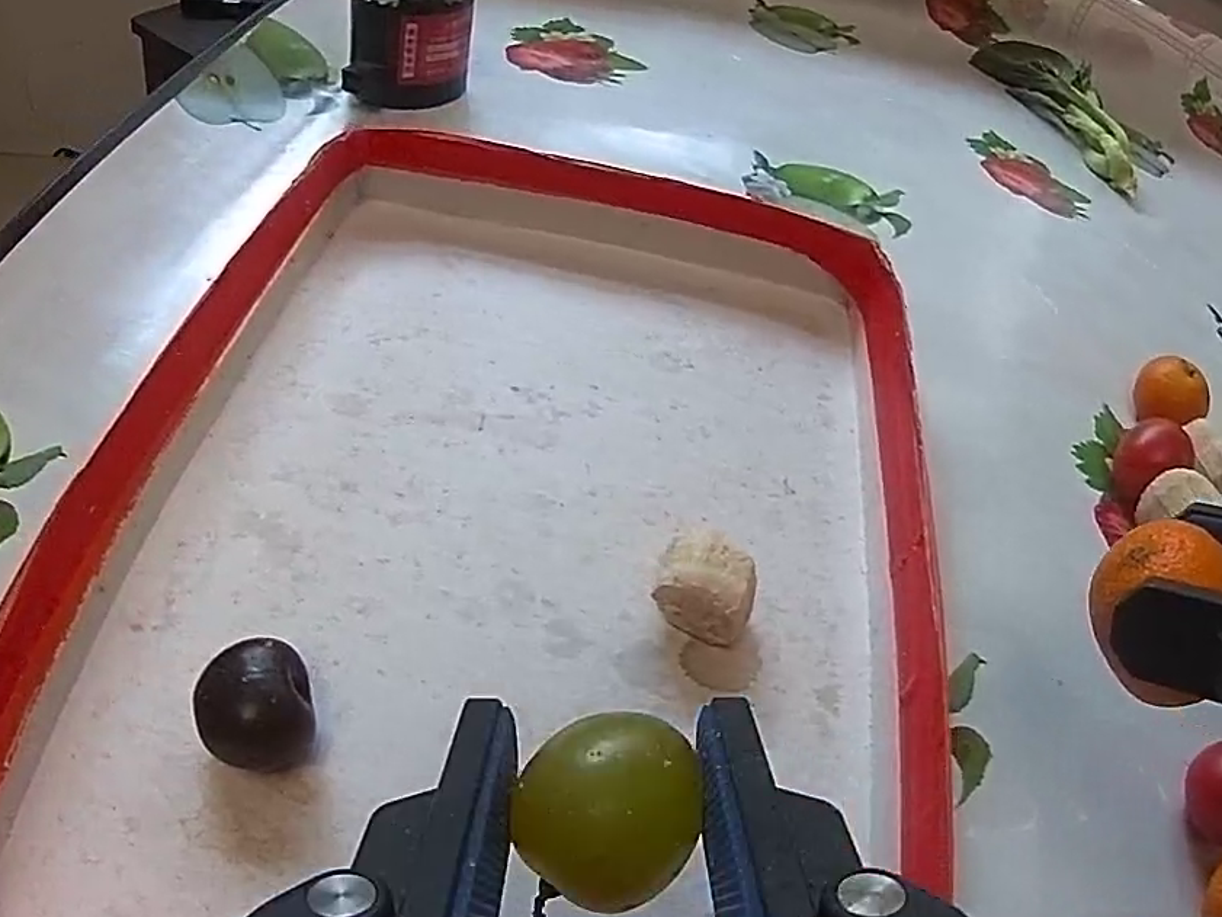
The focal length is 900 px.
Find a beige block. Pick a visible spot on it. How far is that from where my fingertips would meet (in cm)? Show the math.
Where the fingertips would meet: pixel (599, 727), depth ≈ 13.1 cm
Beige block: pixel (706, 586), depth ≈ 20.8 cm
Forward = object depth - fingertip depth = 20.8 - 13.1 = 7.7 cm
Right of the fingertips ≈ 2.5 cm
Down from the fingertips ≈ -1.3 cm
Distance = sqrt(forward^2 + right^2 + down^2) = sqrt(7.7^2 + 2.5^2 + (-1.3)^2) = 8.2 cm
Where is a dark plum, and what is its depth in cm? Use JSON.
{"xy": [256, 705], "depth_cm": 17.0}
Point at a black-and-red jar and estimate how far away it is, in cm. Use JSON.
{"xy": [416, 44], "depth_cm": 35.9}
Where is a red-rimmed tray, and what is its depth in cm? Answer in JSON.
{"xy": [881, 269], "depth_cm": 30.3}
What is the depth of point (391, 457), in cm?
24.6
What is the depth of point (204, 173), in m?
0.314
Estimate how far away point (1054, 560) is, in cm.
26.6
